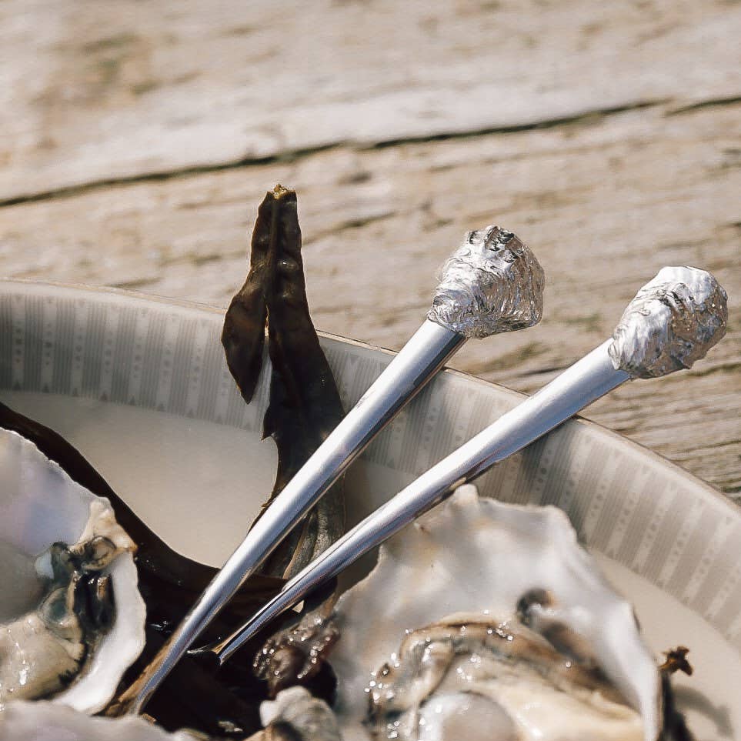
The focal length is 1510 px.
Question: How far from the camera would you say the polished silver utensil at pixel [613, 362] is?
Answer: about 0.289 m

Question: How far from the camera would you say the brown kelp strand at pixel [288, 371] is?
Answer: about 0.303 m

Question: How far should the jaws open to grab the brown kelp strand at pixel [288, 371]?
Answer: about 0.019 m

